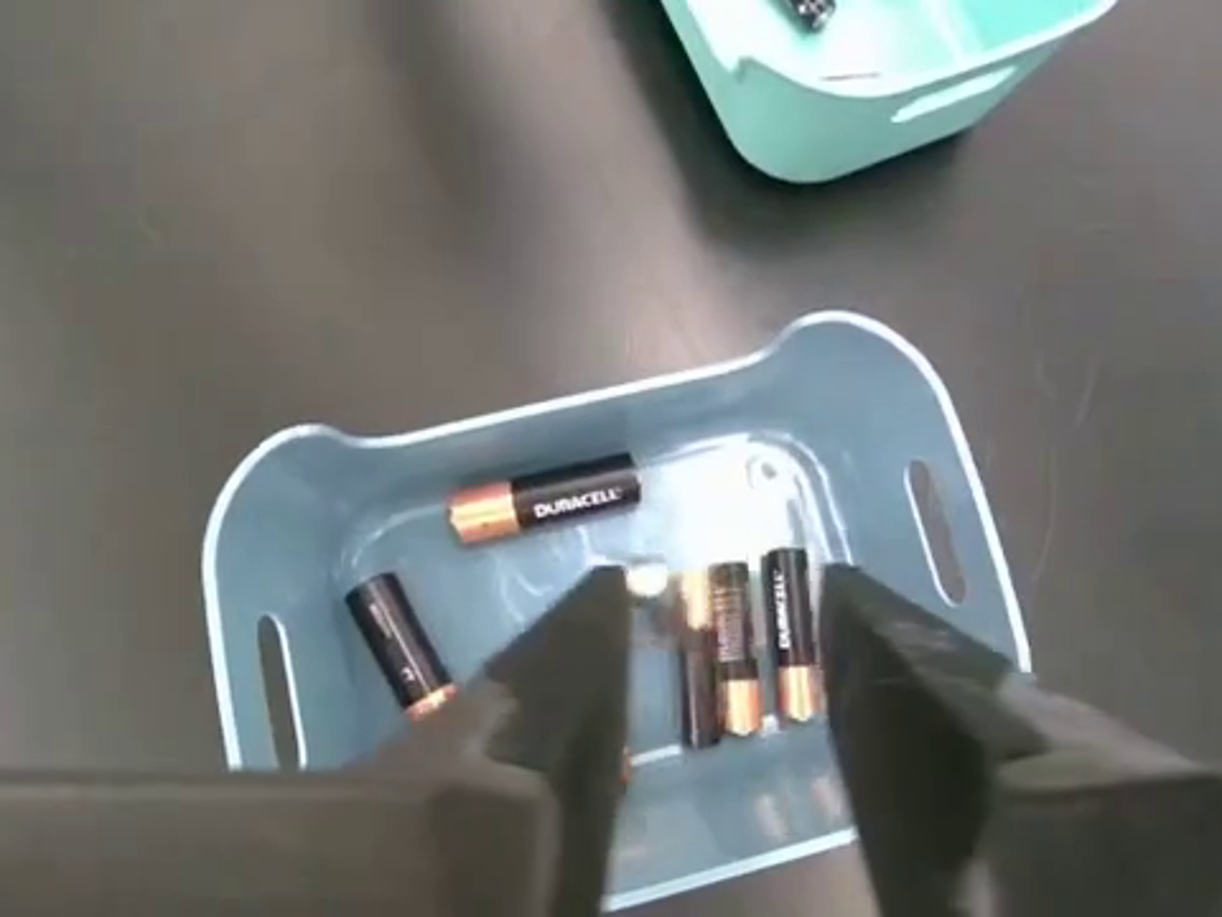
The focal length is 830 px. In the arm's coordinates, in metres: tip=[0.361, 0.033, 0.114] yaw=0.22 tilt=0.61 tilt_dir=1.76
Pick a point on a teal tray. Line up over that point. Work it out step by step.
Teal tray: at (838, 98)
Going straight down, the gripper lands at: (664, 634)
Error right in the image: about 0.036 m
Error up in the image: about 0.117 m
Image right, in the arm's axes = (cos(yaw), sin(yaw)) = (cos(0.22), sin(0.22)) = (0.976, 0.218)
Image up, in the arm's axes = (-sin(yaw), cos(yaw)) = (-0.218, 0.976)
Move = error right * image right + error up * image up = 0.036 * (0.976, 0.218) + 0.117 * (-0.218, 0.976) = (0.010, 0.122) m
Target = tip + move = (0.361, 0.033) + (0.010, 0.122) = (0.371, 0.155) m
Length of the move = sqrt(0.010^2 + 0.122^2) = 0.122 m
Lined up before the move (within 0.02 m)? 0.122 >= 0.02, so no
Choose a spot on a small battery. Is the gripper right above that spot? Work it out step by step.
Small battery: at (787, 589)
Going straight down, the gripper lands at: (664, 634)
Error right in the image: about 0.030 m
Error up in the image: about 0.012 m
Image right, in the arm's axes = (cos(yaw), sin(yaw)) = (cos(0.22), sin(0.22)) = (0.976, 0.218)
Image up, in the arm's axes = (-sin(yaw), cos(yaw)) = (-0.218, 0.976)
Move = error right * image right + error up * image up = 0.030 * (0.976, 0.218) + 0.012 * (-0.218, 0.976) = (0.027, 0.018) m
Target = tip + move = (0.361, 0.033) + (0.027, 0.018) = (0.388, 0.051) m
Length of the move = sqrt(0.027^2 + 0.018^2) = 0.032 m
Lined up (within 0.02 m)? 0.032 >= 0.02, so no
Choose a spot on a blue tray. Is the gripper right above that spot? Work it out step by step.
Blue tray: at (775, 436)
Going straight down, the gripper lands at: (664, 634)
Error right in the image: about 0.029 m
Error up in the image: about 0.052 m
Image right, in the arm's axes = (cos(yaw), sin(yaw)) = (cos(0.22), sin(0.22)) = (0.976, 0.218)
Image up, in the arm's axes = (-sin(yaw), cos(yaw)) = (-0.218, 0.976)
Move = error right * image right + error up * image up = 0.029 * (0.976, 0.218) + 0.052 * (-0.218, 0.976) = (0.017, 0.057) m
Target = tip + move = (0.361, 0.033) + (0.017, 0.057) = (0.378, 0.090) m
Length of the move = sqrt(0.017^2 + 0.057^2) = 0.059 m
Lined up (within 0.02 m)? 0.059 >= 0.02, so no
